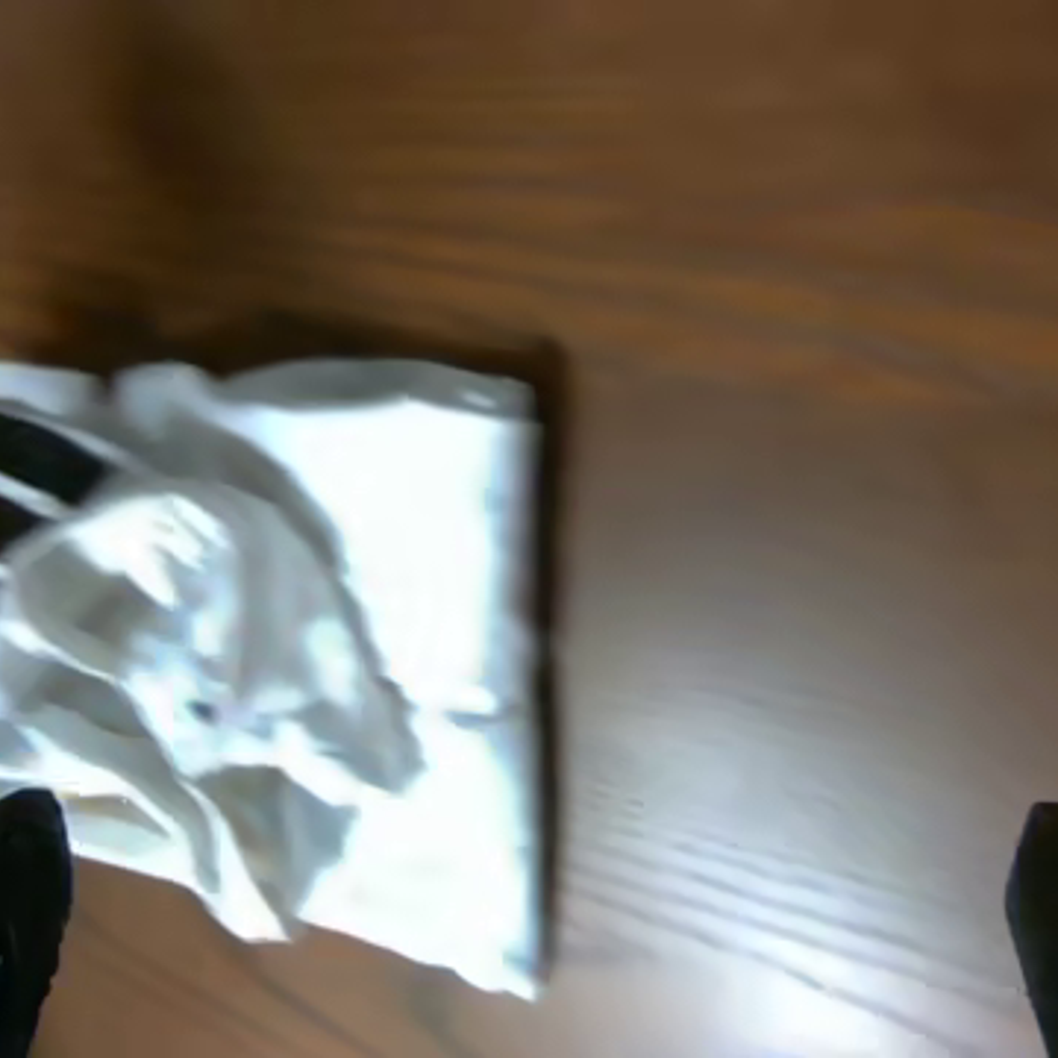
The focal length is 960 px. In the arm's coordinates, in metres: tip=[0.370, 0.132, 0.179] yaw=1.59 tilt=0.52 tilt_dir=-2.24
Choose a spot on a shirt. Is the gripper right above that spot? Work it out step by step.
Shirt: at (286, 648)
Going straight down, the gripper lands at: (823, 585)
Gap right in the image ≈ -0.157 m
Gap up in the image ≈ -0.025 m
Image right, in the arm's axes = (cos(yaw), sin(yaw)) = (cos(1.59), sin(1.59)) = (-0.019, 1.000)
Image up, in the arm's axes = (-sin(yaw), cos(yaw)) = (-1.000, -0.019)
Move = gap right · image right + gap up · image up = -0.157 · (-0.019, 1.000) + (-0.025) · (-1.000, -0.019) = (0.028, -0.157) m
New position = tip + move = (0.370, 0.132) + (0.028, -0.157) = (0.398, -0.025) m
Distance to move = √(0.028² + (-0.157)²) = 0.159 m
Lined up (within 0.02 m)? 0.159 ≥ 0.02, so no
